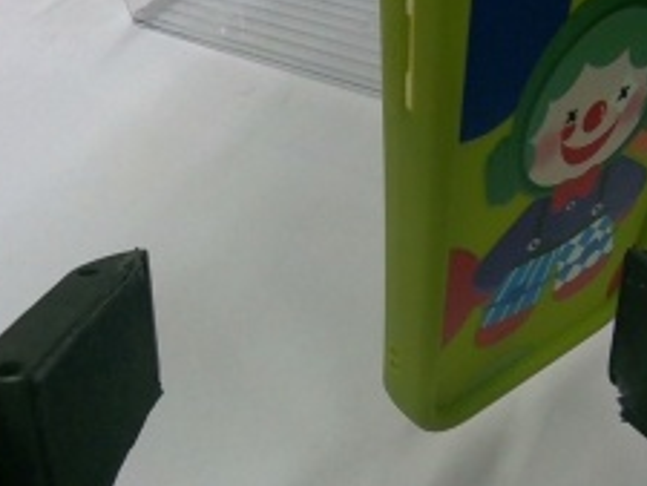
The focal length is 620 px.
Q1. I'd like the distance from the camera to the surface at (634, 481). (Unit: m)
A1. 0.169 meters

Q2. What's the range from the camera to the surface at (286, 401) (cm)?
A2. 19.2 centimeters

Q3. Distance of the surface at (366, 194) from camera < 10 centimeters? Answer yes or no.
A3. No

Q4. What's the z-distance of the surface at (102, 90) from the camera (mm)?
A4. 300 millimeters

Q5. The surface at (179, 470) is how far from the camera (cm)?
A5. 18.1 centimeters

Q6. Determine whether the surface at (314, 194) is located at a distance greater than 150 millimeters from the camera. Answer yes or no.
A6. Yes

